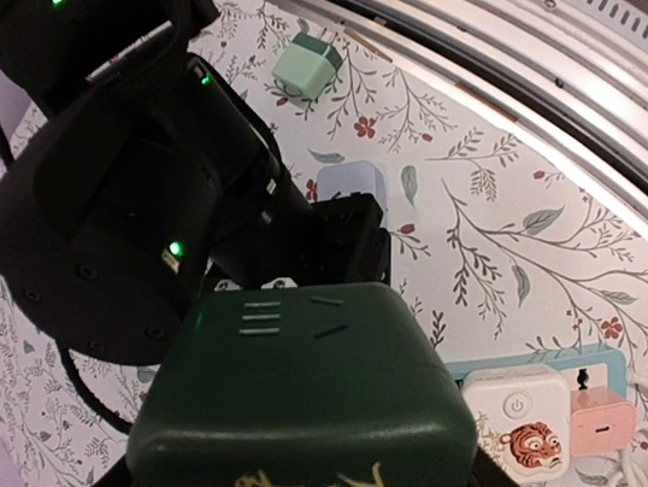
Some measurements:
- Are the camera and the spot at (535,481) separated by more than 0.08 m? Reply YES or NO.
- YES.
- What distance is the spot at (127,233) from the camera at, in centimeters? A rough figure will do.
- Approximately 9 cm.
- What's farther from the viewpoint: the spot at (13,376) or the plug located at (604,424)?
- The spot at (13,376).
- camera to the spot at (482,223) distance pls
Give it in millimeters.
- Approximately 274 mm.
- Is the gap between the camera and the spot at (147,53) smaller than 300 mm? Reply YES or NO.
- YES.
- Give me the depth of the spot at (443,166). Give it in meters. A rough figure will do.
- Approximately 0.29 m.
